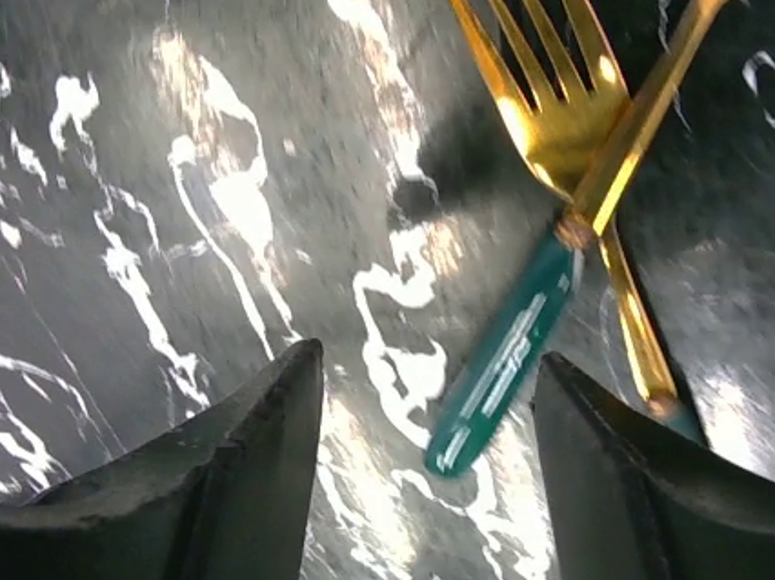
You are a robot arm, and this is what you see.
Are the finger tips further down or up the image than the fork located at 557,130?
down
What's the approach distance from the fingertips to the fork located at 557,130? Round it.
about 3 cm
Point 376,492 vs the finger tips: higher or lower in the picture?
lower
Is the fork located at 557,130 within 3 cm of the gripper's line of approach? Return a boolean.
false
